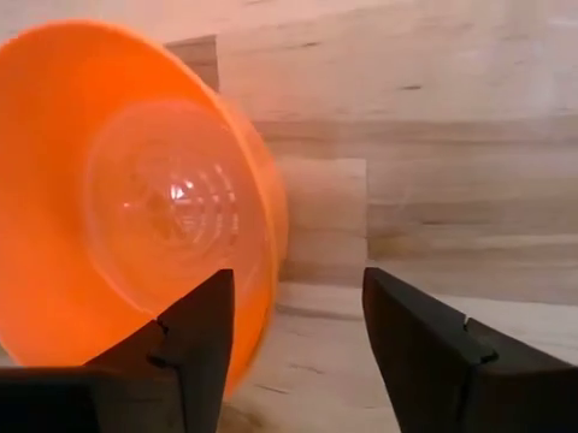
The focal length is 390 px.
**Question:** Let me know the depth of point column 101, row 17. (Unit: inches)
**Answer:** 5.7 in

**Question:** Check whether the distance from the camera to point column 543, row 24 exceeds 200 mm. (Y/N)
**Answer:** N

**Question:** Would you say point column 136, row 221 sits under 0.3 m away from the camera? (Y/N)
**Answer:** Y

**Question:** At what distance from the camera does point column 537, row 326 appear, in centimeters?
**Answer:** 12.0 cm

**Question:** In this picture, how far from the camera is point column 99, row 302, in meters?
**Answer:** 0.156 m

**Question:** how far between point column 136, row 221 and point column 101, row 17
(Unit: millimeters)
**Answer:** 80 mm

